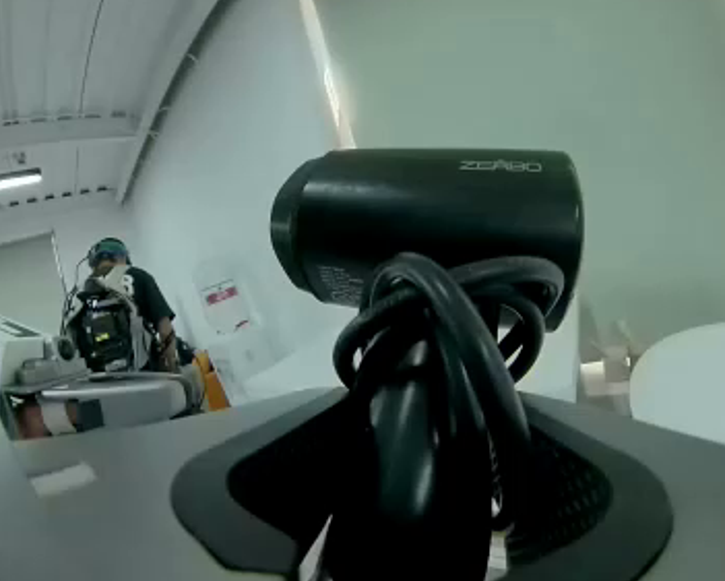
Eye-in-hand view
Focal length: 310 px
The distance from the camera to the surface at <368, 131> is 121.0 cm.
The surface at <166, 114> is at a depth of 224.0 cm.
Measured from the camera, the surface at <222, 52> is 153.2 cm away.
